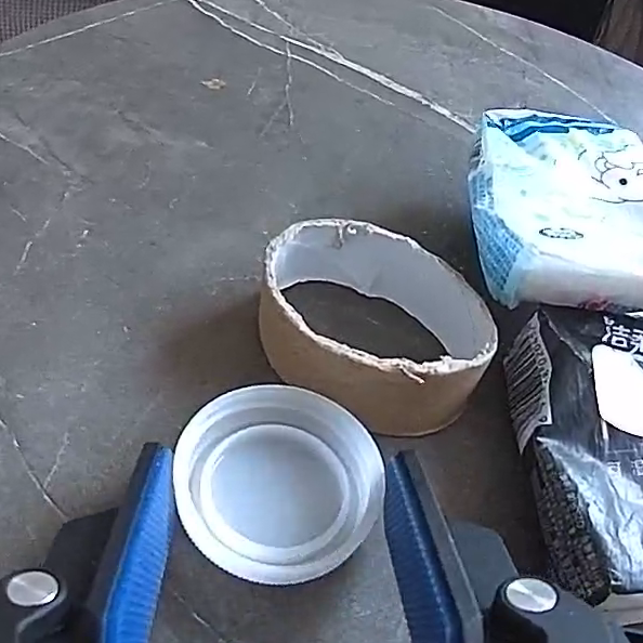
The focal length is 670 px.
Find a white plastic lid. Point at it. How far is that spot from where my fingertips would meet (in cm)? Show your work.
Where the fingertips would meet: at (276, 470), depth ≈ 13.1 cm
White plastic lid: at (280, 486), depth ≈ 12.5 cm
Ahead = object depth - fingertip depth = 12.5 - 13.1 = -0.6 cm
Right of the fingertips ≈ 0.1 cm
Down from the fingertips ≈ 0.2 cm
Total distance = sqrt(ahead^2 + right^2 + down^2) = sqrt((-0.6)^2 + 0.1^2 + 0.2^2) = 0.6 cm
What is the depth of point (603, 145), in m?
0.174
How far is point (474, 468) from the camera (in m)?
0.142
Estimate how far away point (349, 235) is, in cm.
15.9
